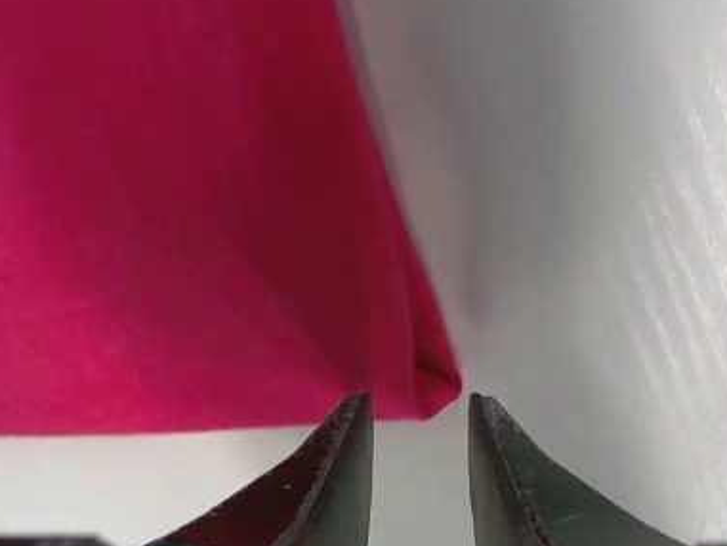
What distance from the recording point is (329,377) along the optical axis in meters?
0.177

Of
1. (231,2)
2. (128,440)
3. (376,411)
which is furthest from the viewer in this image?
(128,440)

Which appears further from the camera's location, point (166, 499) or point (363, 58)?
point (166, 499)

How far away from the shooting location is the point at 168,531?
0.235 m

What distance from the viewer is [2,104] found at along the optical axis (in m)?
0.175

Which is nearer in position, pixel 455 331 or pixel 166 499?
pixel 455 331

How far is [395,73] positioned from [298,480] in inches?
3.50

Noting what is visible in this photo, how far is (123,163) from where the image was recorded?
171 millimetres

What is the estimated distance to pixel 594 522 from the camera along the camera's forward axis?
8.1cm

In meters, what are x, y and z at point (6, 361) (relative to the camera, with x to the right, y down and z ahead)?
(-0.098, 0.025, 0.212)

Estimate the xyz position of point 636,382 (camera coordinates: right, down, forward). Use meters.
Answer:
(0.059, 0.024, 0.159)

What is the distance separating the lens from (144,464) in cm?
22.9

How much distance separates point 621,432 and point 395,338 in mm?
56

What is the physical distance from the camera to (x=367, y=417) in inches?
5.47

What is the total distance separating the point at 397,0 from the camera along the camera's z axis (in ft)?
0.489

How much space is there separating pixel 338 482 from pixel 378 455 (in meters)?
0.097

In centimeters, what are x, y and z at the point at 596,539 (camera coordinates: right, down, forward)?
(2.4, 2.8, 7.5)

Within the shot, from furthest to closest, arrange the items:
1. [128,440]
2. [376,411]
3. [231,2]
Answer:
[128,440] > [376,411] > [231,2]

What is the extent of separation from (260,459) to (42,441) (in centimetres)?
8.2

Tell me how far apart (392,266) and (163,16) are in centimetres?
6.7

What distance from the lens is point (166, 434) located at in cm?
21.9

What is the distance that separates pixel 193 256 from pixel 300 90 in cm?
4.8

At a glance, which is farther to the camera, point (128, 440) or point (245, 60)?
point (128, 440)
